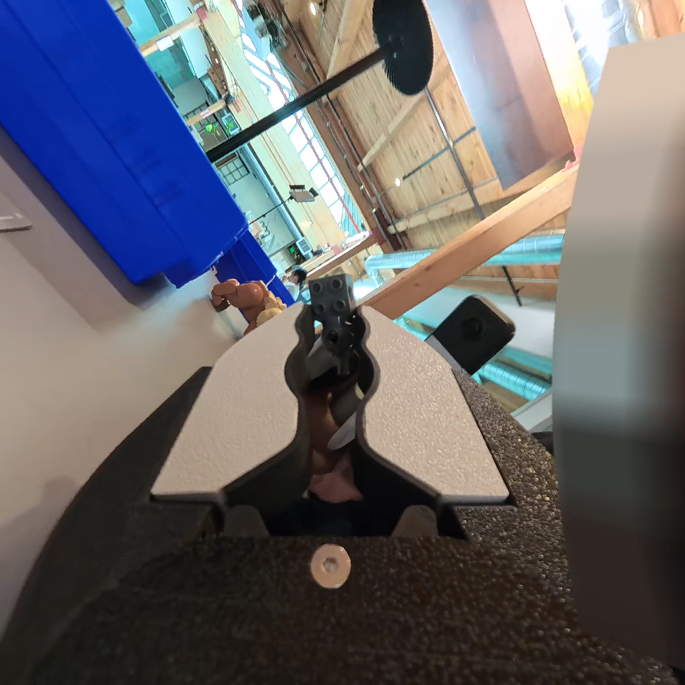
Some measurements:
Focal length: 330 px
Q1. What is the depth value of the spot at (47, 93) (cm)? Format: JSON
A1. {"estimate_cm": 20.6}

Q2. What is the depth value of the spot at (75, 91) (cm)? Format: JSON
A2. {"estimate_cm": 20.7}

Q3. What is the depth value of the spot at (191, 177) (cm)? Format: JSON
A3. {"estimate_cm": 23.5}

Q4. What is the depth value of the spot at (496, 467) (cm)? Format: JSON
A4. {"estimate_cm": 6.8}

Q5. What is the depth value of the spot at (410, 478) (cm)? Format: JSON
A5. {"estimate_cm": 6.5}

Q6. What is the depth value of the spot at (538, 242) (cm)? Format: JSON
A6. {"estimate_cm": 247.0}

